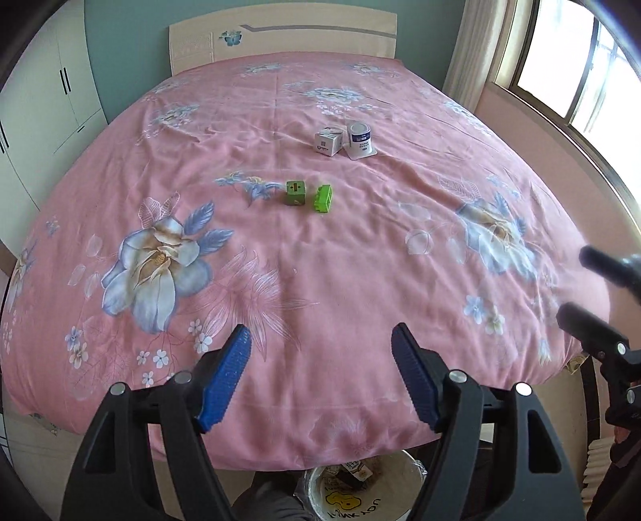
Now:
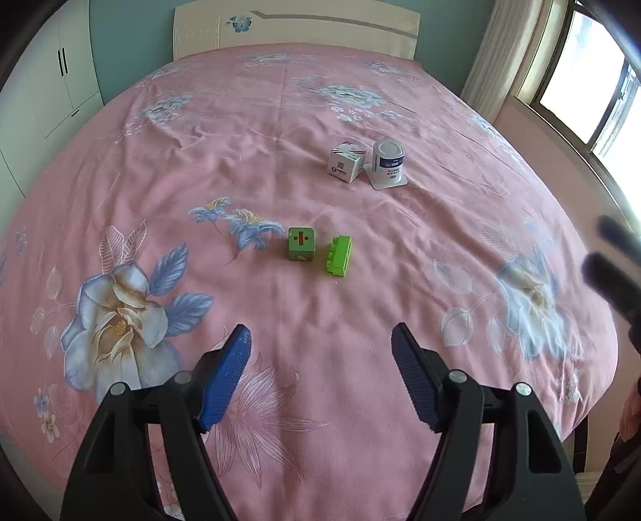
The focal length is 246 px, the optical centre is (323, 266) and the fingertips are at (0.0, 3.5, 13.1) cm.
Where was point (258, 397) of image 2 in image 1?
[266, 287]
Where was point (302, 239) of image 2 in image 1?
[296, 188]
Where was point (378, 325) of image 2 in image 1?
[355, 241]
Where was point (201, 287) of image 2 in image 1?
[224, 225]
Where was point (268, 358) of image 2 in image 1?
[274, 263]
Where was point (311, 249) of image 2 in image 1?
[302, 193]
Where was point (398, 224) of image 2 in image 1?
[369, 179]
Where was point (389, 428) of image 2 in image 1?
[368, 309]
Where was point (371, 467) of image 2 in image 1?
[356, 337]
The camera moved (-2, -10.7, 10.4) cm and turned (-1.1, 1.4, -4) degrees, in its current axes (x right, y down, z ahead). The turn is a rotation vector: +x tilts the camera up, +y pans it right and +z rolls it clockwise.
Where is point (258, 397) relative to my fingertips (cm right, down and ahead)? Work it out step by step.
In image 1: (266, 287)
Lens distortion: too large to triangulate
Estimated depth ≈ 20.0 cm
Right of the camera ≈ -6.1 cm
Down from the camera ≈ 12.3 cm
Offset = (right, down, depth) − fingertips = (-6.1, 12.3, 20.0) − (0.0, 3.5, 13.1) = (-6.1, 8.8, 6.9) cm
Would closing now pinch that exact spot? no
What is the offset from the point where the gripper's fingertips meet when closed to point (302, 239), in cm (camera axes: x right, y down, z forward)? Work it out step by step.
In image 1: (296, 188)
Lens distortion: too large to triangulate
Estimated depth ≈ 27.7 cm
Right of the camera = (x − centre x) × depth / focal length = (302 − 323) × 27.7 / 246 = -2.4 cm
Down from the camera = (y − centre y) × depth / focal length = (239 − 266) × 27.7 / 246 = -3.0 cm
Offset = (right, down, depth) − fingertips = (-2.4, -3.0, 27.7) − (0.0, 3.5, 13.1) = (-2.4, -6.5, 14.6) cm
Would closing now pinch that exact spot? no
